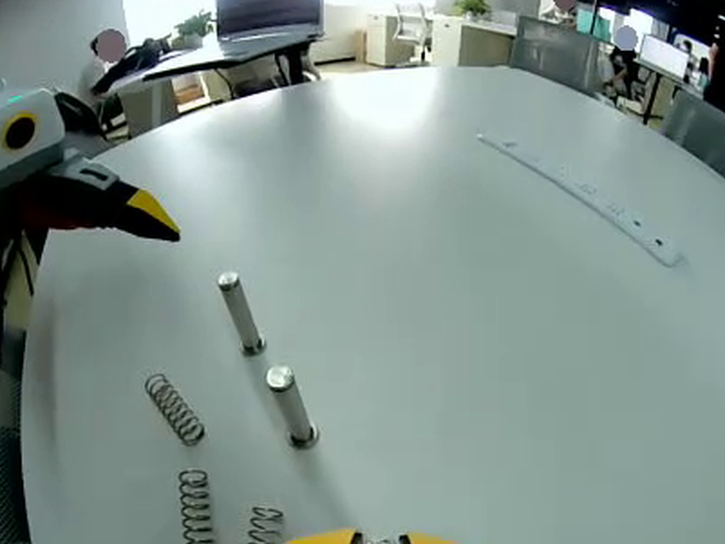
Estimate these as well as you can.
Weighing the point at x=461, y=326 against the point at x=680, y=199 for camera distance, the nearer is the point at x=461, y=326.
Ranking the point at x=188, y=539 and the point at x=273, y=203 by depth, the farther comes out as the point at x=273, y=203.
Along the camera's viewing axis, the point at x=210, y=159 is 46.6 cm out.
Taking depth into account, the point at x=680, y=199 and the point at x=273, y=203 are 55.3 cm apart.
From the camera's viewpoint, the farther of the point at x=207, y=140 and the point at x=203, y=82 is the point at x=203, y=82.
